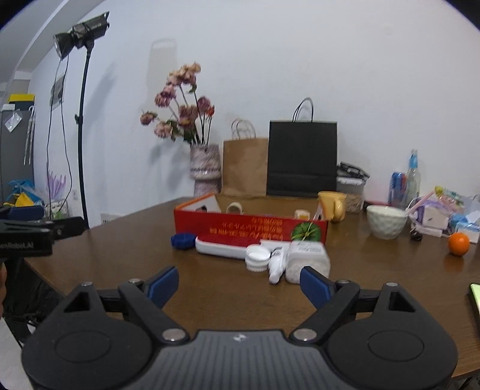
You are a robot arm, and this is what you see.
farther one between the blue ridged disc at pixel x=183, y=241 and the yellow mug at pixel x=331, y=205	yellow mug
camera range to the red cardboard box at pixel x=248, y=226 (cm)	44
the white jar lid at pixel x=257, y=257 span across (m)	0.04
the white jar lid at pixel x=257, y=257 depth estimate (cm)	36
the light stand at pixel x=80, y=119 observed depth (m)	0.80
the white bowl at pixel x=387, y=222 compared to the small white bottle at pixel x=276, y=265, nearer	small white bottle
